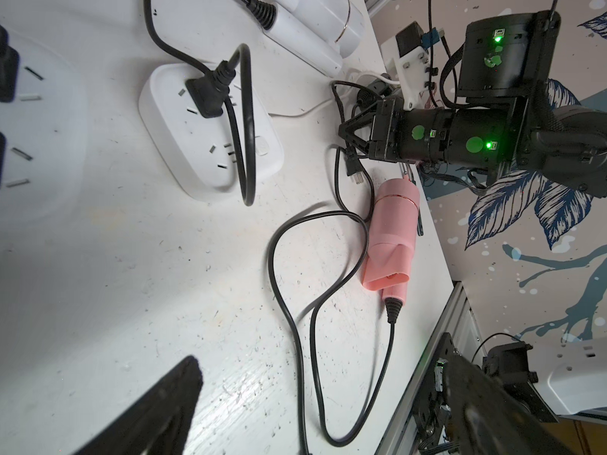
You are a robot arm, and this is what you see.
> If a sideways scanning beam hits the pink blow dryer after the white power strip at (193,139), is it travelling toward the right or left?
Right
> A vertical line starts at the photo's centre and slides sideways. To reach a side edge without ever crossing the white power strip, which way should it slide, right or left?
Right
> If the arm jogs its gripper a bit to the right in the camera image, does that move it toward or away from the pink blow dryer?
Toward
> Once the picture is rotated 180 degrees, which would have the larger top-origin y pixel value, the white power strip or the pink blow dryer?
The white power strip
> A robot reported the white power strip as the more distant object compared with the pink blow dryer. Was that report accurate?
No
